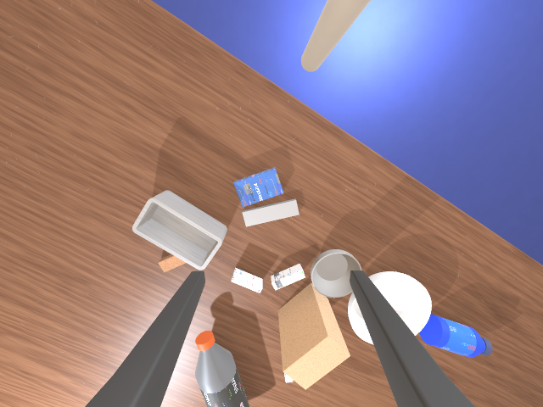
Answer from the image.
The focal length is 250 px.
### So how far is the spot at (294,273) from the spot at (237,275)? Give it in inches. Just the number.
3.7

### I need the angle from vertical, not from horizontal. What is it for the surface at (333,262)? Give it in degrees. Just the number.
90

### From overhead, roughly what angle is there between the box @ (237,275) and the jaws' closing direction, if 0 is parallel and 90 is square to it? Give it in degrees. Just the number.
27

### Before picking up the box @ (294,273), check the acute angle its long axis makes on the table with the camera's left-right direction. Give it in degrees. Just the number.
25

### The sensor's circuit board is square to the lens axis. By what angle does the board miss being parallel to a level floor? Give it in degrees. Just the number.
15

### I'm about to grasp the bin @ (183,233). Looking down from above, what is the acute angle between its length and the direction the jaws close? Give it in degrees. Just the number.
36

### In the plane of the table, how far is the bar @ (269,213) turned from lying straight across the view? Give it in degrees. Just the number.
13

